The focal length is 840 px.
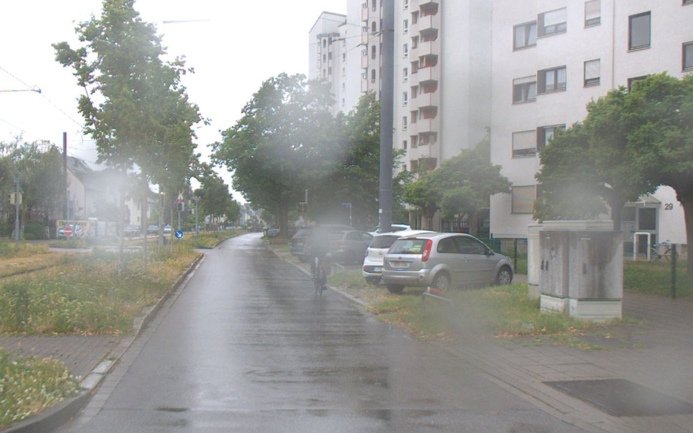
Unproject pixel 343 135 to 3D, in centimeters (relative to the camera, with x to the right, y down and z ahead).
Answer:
(-33, -691, 7560)

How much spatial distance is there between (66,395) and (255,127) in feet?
227

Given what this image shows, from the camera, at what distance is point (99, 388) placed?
25.9 feet

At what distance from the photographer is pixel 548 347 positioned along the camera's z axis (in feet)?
35.9

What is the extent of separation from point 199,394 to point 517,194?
1539 inches

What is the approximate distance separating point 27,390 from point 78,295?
294 inches

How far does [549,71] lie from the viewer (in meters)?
42.8

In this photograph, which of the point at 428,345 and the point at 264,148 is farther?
the point at 264,148

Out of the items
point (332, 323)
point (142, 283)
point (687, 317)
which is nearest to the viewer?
point (687, 317)

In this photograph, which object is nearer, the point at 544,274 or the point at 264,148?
the point at 544,274

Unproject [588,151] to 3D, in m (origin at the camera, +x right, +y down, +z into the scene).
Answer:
(7.06, -1.81, 24.81)

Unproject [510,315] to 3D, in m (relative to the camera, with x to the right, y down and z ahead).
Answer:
(2.62, 1.51, 13.46)

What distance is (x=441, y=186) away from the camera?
4380cm

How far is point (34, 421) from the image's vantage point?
5378mm

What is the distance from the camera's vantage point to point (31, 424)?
5.65 meters

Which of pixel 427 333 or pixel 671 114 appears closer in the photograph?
pixel 427 333

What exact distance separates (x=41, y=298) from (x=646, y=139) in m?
14.4

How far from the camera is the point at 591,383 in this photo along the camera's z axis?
8.49 meters

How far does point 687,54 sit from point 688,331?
27.3 meters

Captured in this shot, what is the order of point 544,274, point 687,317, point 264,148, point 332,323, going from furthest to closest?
point 264,148 → point 332,323 → point 544,274 → point 687,317

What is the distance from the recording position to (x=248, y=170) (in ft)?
253

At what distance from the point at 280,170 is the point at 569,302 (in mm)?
66017

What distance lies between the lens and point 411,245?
20.3 m
